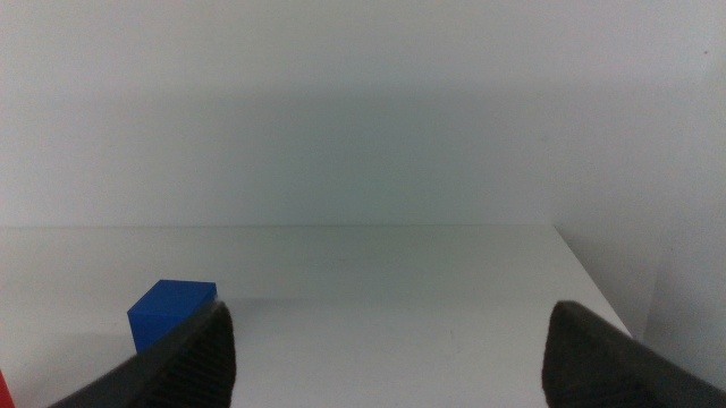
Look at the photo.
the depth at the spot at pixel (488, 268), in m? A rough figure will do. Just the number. 0.55
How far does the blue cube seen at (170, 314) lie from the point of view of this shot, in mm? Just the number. 387
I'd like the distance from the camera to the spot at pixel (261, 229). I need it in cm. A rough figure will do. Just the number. 66
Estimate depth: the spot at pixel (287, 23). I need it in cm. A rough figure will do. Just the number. 58
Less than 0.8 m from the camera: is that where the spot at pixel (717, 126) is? Yes
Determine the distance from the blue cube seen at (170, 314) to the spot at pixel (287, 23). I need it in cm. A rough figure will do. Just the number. 35
